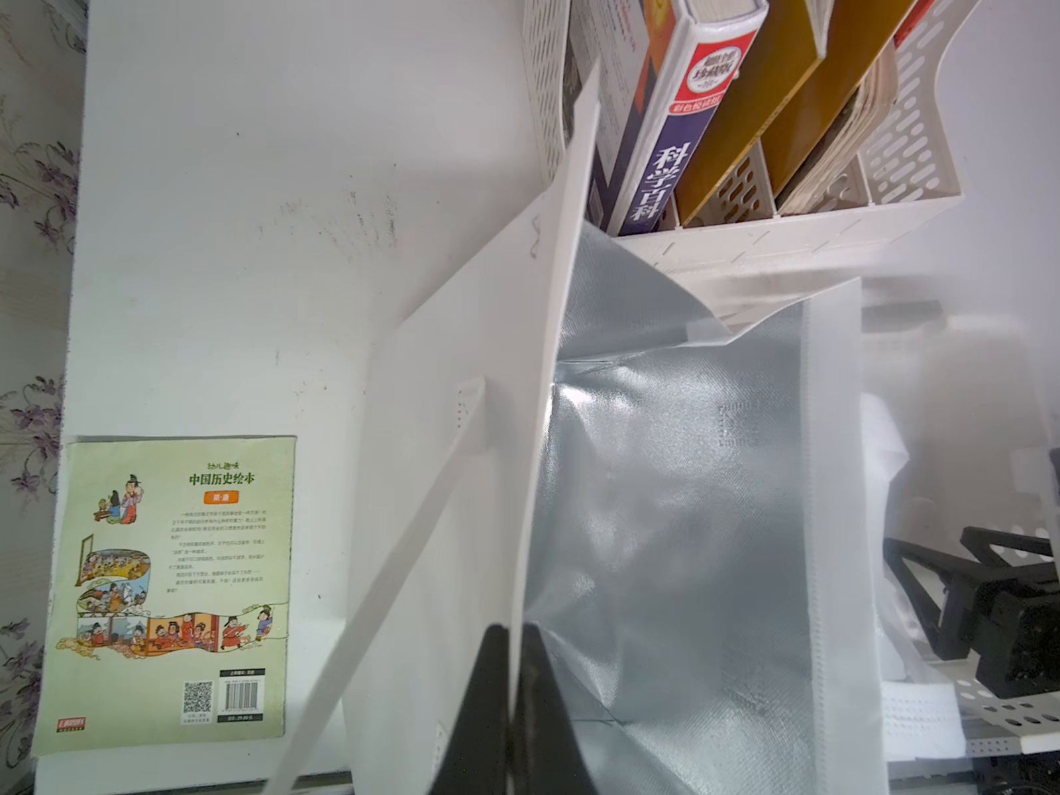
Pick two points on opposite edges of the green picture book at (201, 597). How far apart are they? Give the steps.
Physical size ≈ 19.6 cm
Opposite edges: (51, 592), (288, 600)
Apparent size = sqrt((288 - 51)^2 + (600 - 592)^2) = 237 px
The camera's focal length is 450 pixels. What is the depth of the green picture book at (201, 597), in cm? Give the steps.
Distance from the camera = focal length * physical size / apparent size = 450 * 19.6 / 237 = 37.2 cm
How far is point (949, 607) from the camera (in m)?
0.290
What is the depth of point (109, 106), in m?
0.434
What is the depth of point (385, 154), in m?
0.440
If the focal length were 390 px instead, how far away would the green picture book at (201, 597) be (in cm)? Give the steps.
Distance from the camera = focal length * physical size / apparent size = 390 * 19.6 / 237 = 32.3 cm
